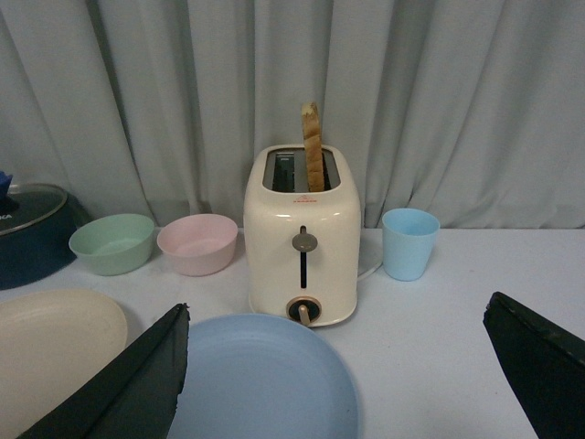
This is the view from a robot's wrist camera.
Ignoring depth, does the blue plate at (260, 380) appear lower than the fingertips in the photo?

yes

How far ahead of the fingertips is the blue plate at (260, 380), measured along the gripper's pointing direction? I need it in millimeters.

163 mm

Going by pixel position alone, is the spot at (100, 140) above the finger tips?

yes

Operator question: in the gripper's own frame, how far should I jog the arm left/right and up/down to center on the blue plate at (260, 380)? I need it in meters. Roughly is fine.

left by 0.04 m, down by 0.25 m

